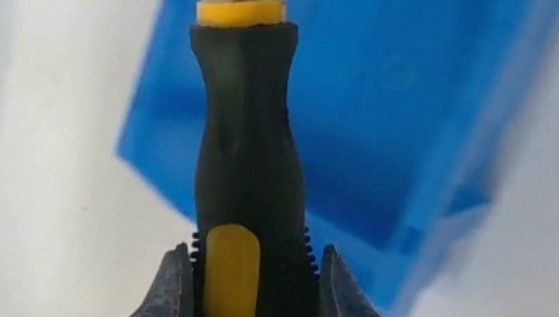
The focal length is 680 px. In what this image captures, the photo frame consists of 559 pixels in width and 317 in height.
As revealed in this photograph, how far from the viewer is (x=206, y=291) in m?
0.129

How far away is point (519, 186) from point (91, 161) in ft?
0.965

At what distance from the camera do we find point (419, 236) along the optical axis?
30.7 centimetres

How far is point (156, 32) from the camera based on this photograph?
0.980ft

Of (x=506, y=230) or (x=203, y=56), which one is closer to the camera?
(x=203, y=56)

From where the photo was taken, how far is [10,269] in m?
0.534

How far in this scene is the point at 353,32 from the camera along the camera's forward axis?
372 millimetres

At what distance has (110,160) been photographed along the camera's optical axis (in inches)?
18.57

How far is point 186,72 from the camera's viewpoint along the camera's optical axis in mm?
307

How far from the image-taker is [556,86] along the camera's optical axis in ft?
1.054

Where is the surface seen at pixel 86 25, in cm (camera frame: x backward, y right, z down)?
(-47.8, -13.7, -9.4)

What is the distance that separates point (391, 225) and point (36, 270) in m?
0.297

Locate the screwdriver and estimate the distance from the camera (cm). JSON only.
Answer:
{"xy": [244, 125], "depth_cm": 12.5}

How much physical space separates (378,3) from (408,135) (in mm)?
72

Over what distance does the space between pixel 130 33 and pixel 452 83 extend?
224mm

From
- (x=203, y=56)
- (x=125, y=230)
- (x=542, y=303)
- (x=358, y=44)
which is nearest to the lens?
(x=203, y=56)

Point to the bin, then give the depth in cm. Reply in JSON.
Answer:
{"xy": [416, 0], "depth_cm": 35.4}

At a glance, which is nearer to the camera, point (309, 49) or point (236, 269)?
point (236, 269)

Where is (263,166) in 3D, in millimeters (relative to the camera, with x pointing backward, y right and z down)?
(-126, -3, 2)
